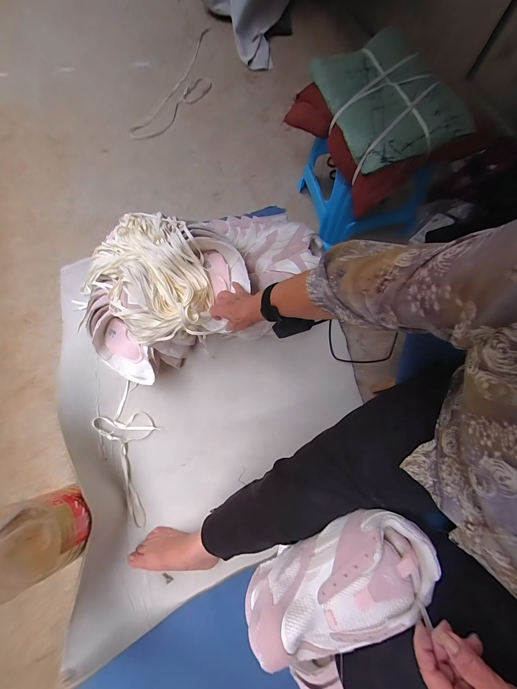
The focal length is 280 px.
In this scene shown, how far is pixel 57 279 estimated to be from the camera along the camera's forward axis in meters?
0.90

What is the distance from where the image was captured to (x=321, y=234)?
906 mm

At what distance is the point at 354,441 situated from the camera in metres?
0.42

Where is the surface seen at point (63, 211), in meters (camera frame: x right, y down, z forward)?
(-0.673, -0.461, 0.966)

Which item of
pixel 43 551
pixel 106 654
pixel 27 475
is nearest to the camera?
pixel 43 551

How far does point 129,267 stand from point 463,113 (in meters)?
0.76

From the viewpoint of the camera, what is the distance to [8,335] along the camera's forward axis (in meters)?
0.84

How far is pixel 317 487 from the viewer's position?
1.316 ft

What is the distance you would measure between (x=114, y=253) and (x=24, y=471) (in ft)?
2.04

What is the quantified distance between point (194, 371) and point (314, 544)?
513mm

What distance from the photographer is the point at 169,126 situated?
1.06 meters

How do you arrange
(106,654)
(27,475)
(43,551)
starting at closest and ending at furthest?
(43,551) → (106,654) → (27,475)

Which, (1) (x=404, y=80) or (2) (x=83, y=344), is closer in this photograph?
(1) (x=404, y=80)

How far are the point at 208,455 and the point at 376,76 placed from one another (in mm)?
982

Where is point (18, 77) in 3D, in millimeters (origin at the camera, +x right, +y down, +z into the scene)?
(-971, -1079, 1128)

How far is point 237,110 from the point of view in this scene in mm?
1071

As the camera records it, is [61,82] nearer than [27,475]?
No

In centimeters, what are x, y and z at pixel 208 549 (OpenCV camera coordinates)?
(-10.2, 41.9, 57.2)

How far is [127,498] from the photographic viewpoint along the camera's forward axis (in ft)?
2.33

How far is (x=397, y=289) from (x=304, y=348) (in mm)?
522

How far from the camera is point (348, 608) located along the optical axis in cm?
32.3

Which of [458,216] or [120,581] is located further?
[458,216]

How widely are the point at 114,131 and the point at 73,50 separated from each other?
0.54 m
